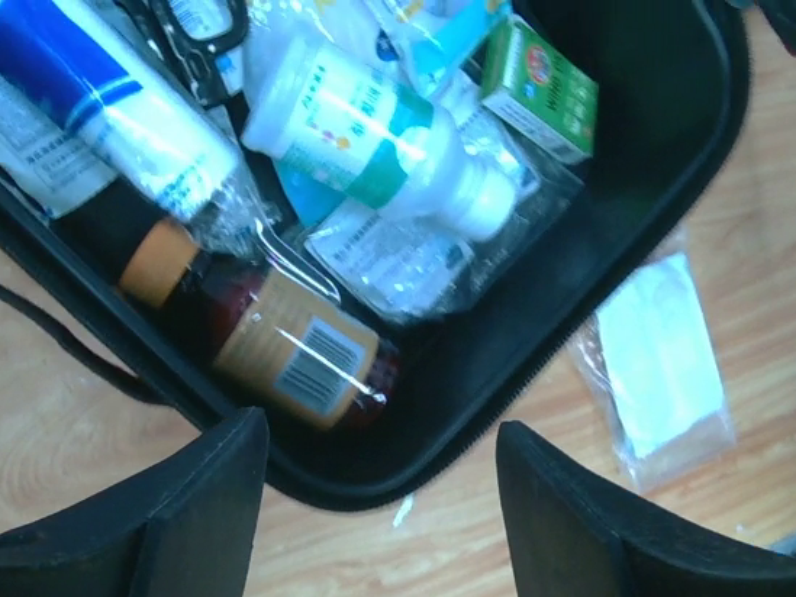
The off-center distance of the plastic bag @ (641, 347) from the gripper centerline is 13.1 centimeters right.
From the end effector fingertips to the green box @ (540, 93) it is 17.0 centimeters.
Measured left/right from the fingertips, the brown bottle @ (250, 322) sits 4.4 centimeters left.
For the fingertips to be even with the white bottle @ (338, 122), the arm must advance 10.8 centimeters.
Depth-wise, along the approach, the plastic bag @ (641, 347) lies in front of the fingers by 12.9 centimeters.
